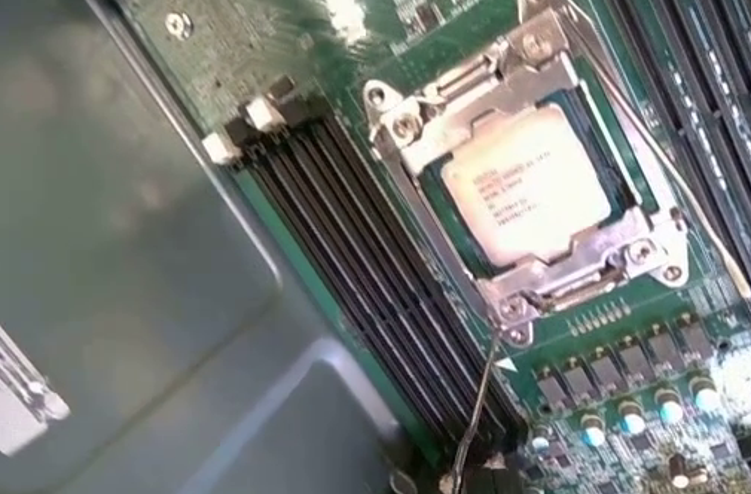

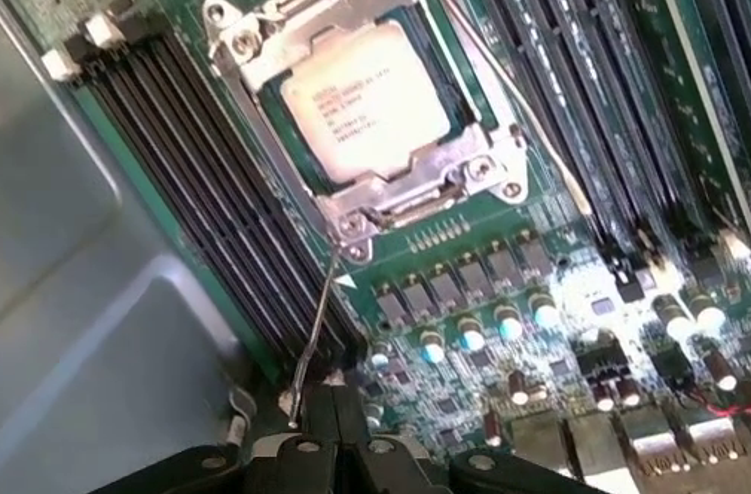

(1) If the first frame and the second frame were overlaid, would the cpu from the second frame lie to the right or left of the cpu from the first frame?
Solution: left
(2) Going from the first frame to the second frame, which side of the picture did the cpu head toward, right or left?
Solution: left
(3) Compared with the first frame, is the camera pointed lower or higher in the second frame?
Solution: lower
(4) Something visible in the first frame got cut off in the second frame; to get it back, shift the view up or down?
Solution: up
